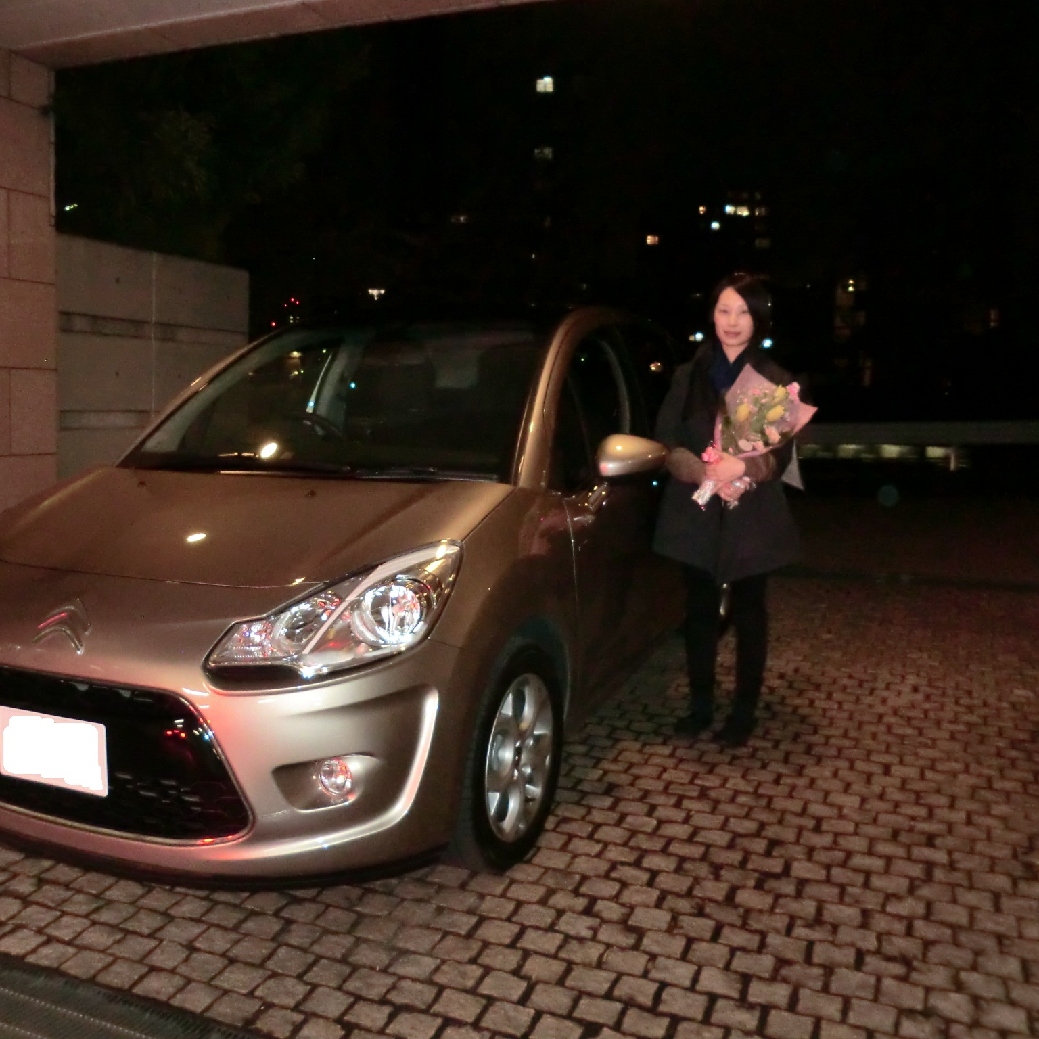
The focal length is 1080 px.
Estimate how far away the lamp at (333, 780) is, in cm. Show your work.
Opposite edges: (335, 757), (335, 802)
Real size ≈ 9.8 cm
Size in the image = 802 − 757 = 45 px
Distance from the camera = focal length × real size / size in the image = 1080 × 9.8 / 45 = 235.2 cm
